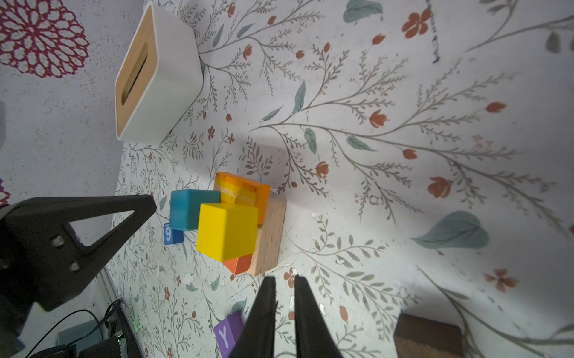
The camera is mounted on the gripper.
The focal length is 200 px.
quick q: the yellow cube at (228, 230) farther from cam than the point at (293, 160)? No
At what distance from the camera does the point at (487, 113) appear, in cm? 10.8 cm
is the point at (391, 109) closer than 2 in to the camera No
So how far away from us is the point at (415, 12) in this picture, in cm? 13.2 cm
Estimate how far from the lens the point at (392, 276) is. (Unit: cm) 13.0 cm
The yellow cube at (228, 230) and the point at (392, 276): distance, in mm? 110 mm
